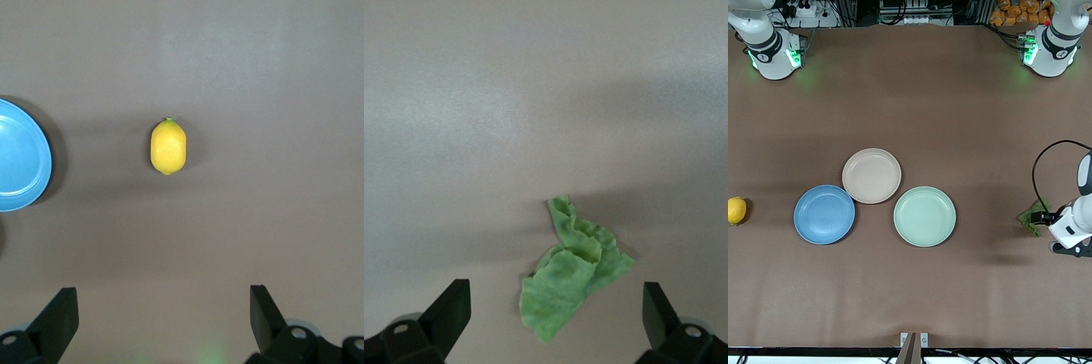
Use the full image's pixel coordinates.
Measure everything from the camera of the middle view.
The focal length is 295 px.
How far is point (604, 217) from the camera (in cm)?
25.5
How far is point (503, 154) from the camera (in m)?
0.24
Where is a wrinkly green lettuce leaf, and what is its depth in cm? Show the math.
Position in the image: (572, 280)
Endpoints: (519, 297), (599, 226)
Size in the image = √((599 - 519)² + (297 - 226)²) = 107 px
Actual size ≈ 9.7 cm
Depth = focal length · actual size / size in the image = 295 · 9.7 / 107 = 26.7 cm
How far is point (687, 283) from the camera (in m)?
0.27
